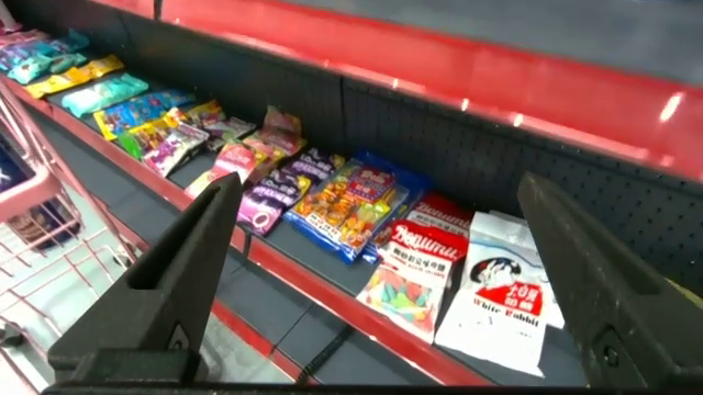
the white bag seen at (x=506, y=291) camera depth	20 in
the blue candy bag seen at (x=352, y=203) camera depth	26 in
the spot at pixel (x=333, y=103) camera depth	30 in
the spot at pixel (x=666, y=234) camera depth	21 in
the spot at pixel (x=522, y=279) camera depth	21 in
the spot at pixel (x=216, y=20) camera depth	13 in
